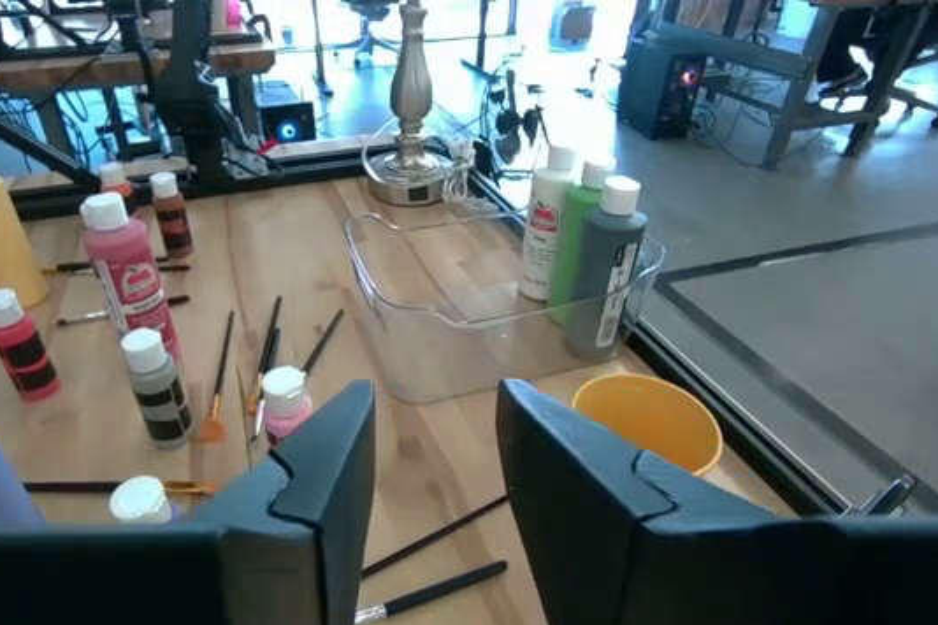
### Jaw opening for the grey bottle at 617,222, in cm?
4.5 cm

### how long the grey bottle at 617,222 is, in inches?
6.4 in

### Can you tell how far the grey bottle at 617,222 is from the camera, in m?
0.451 m

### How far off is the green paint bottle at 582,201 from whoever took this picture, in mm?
486 mm

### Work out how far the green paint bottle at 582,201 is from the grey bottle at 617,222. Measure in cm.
4.6 cm

